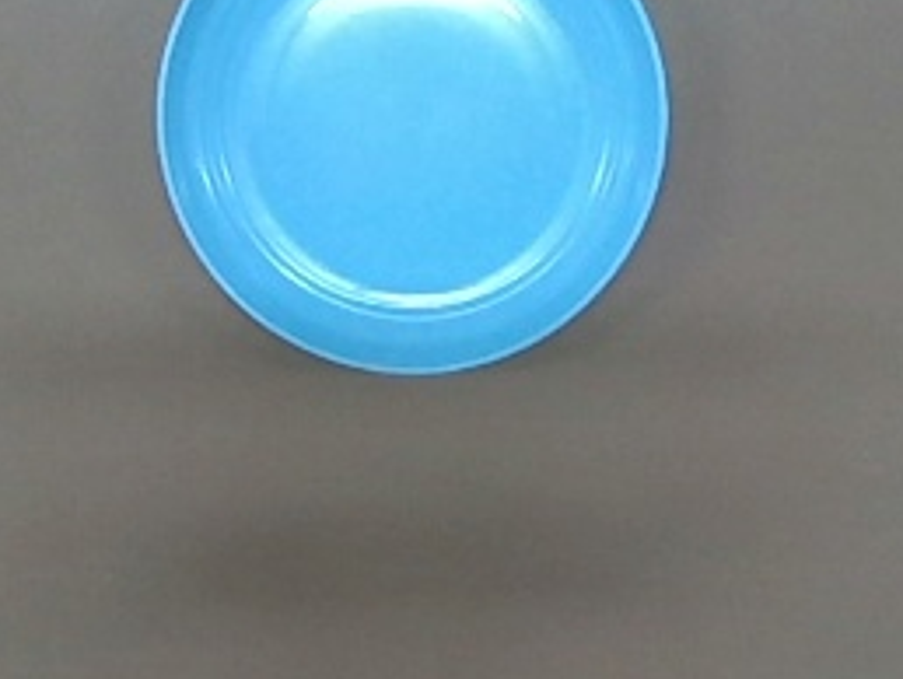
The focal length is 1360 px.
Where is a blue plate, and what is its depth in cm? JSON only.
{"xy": [414, 89], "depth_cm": 54.2}
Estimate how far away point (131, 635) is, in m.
0.60
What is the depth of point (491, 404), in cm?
57.7
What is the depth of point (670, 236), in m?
0.56
